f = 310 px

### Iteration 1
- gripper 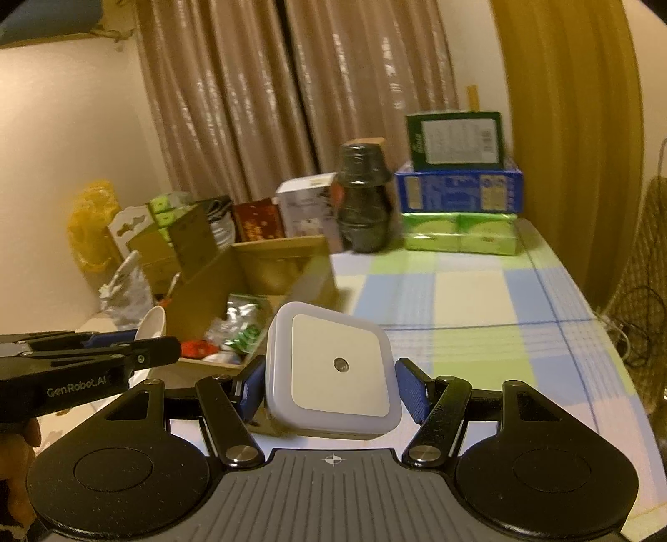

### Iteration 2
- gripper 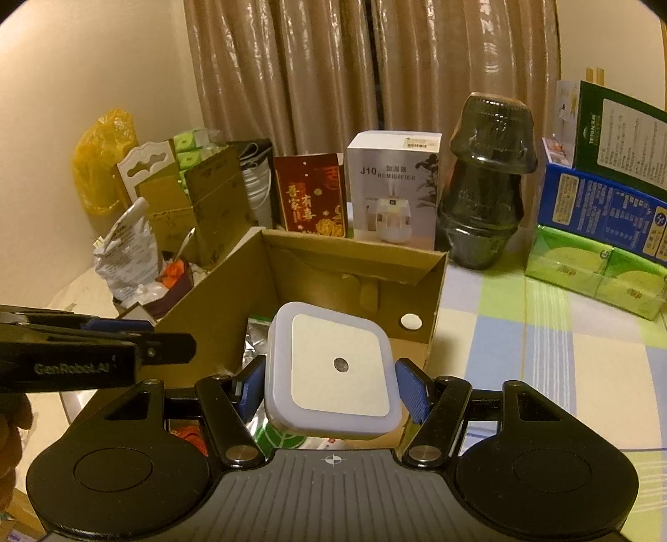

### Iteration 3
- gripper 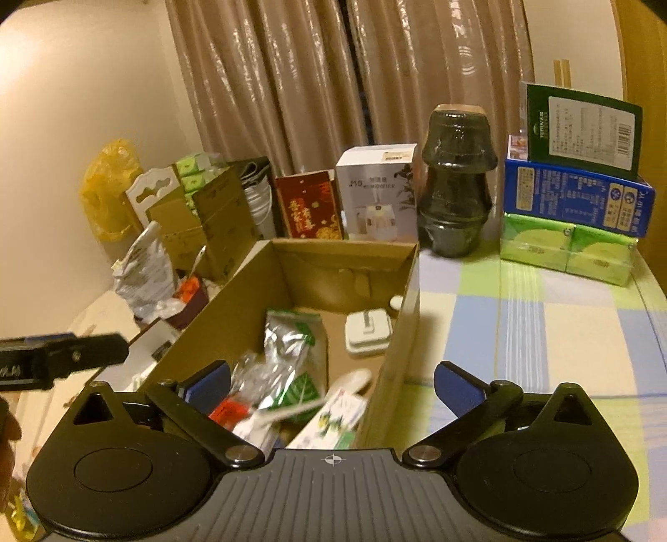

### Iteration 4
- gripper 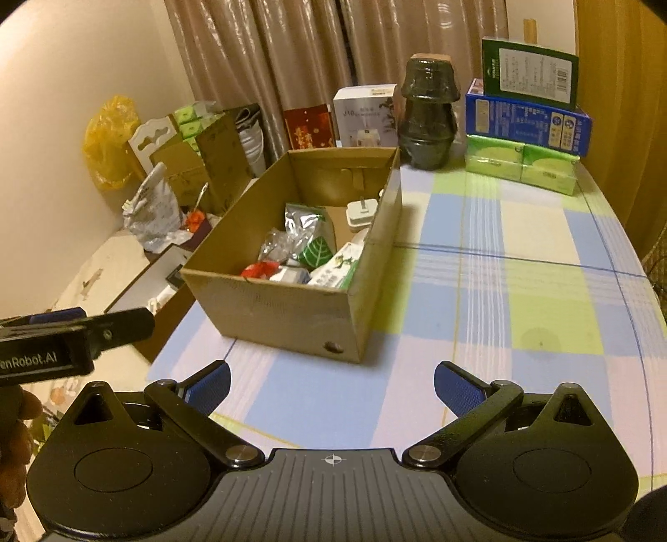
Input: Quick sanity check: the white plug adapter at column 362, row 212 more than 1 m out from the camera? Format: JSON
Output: {"estimate": false}
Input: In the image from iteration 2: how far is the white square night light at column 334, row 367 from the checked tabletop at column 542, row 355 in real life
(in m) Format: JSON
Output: {"estimate_m": 0.33}
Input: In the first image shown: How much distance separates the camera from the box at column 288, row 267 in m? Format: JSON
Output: {"estimate_m": 0.62}
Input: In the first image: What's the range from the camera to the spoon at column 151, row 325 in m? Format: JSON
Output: {"estimate_m": 0.20}
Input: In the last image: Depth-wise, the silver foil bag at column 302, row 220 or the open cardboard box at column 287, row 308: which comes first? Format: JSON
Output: {"estimate": "open cardboard box"}
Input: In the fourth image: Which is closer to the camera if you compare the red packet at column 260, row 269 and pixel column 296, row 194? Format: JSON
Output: {"estimate": "red packet at column 260, row 269"}
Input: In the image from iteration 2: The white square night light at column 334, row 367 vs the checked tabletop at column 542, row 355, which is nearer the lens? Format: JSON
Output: {"estimate": "white square night light"}
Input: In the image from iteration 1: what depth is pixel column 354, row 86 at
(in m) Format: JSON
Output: {"estimate_m": 1.36}
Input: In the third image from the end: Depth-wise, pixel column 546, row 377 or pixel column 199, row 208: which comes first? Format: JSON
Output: {"estimate": "pixel column 546, row 377"}
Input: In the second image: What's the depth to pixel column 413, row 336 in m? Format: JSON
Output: {"estimate_m": 0.36}
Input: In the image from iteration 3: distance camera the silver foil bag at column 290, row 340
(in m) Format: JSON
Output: {"estimate_m": 0.40}
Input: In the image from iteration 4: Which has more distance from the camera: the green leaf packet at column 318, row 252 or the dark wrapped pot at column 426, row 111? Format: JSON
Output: {"estimate": "dark wrapped pot"}
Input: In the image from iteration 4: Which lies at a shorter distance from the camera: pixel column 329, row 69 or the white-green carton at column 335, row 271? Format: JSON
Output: {"estimate": "white-green carton at column 335, row 271"}
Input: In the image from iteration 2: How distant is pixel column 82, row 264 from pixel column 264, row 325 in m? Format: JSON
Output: {"estimate_m": 1.44}
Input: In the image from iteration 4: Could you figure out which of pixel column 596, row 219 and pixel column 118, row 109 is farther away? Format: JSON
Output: {"estimate": "pixel column 118, row 109"}
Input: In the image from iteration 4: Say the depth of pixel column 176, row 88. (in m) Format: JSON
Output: {"estimate_m": 1.55}
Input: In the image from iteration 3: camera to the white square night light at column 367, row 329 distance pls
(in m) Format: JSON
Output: {"estimate_m": 0.40}
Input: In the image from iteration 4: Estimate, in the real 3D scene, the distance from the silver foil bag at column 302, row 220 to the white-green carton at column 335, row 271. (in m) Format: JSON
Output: {"estimate_m": 0.16}
